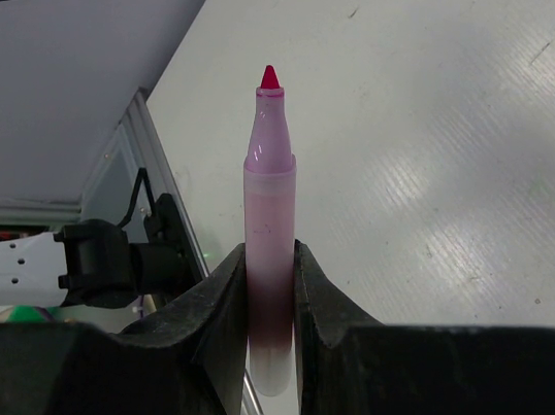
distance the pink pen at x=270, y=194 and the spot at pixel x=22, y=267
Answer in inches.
about 14.5 inches
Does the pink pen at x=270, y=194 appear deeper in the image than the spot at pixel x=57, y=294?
no
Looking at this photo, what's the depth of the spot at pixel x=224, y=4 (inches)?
about 19.8 inches
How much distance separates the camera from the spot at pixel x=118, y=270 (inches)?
about 16.8 inches
